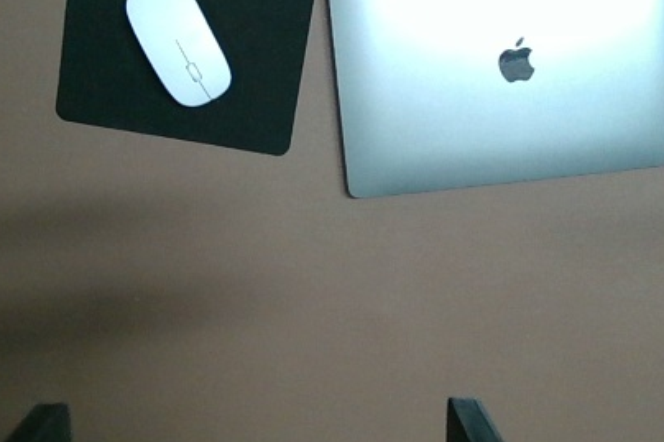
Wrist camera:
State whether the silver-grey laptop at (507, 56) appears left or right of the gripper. Right
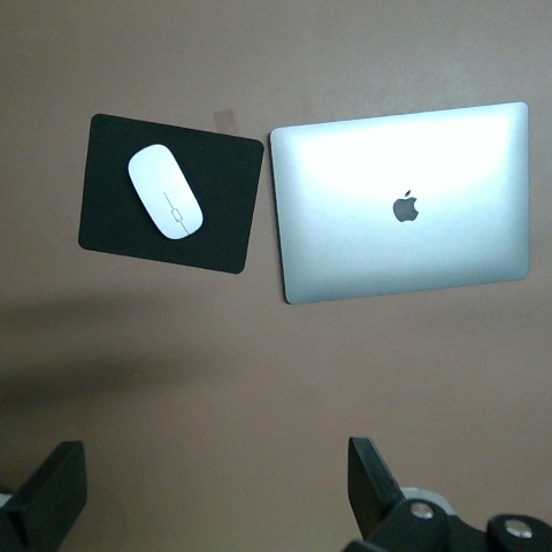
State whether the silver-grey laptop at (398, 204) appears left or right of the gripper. Right
